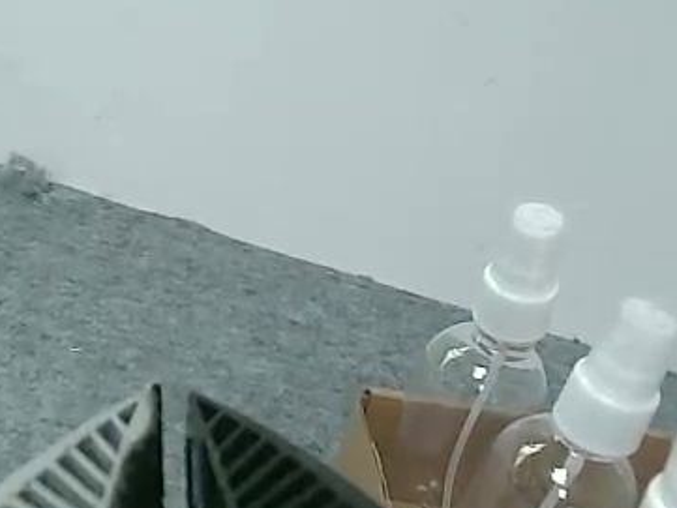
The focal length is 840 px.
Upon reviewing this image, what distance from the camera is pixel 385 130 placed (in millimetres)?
462

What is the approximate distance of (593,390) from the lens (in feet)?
0.742

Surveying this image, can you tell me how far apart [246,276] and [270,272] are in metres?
0.015

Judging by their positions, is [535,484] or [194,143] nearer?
[535,484]

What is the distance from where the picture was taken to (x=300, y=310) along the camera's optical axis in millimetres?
420

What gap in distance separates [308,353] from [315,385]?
0.073ft

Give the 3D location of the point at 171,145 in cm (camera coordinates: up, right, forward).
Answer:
(6.2, -9.5, 47.5)

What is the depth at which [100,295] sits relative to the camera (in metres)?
0.385

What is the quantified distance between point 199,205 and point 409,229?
0.403ft

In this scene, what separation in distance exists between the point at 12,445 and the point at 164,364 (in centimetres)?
7.8

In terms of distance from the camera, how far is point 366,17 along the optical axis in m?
0.434

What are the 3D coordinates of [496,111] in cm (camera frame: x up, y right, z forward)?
(7.4, 8.1, 45.0)

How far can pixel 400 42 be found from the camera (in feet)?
1.435

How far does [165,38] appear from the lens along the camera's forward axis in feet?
1.461

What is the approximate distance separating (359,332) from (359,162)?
10.5 cm

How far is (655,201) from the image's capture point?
46.2cm

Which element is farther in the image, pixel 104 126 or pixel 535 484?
pixel 104 126

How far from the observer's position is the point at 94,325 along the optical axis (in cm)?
36.6

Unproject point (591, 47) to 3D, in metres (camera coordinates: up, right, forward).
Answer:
(0.100, 0.122, 0.427)

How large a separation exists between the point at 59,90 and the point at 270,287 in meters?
0.169

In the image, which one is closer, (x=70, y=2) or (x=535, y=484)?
(x=535, y=484)
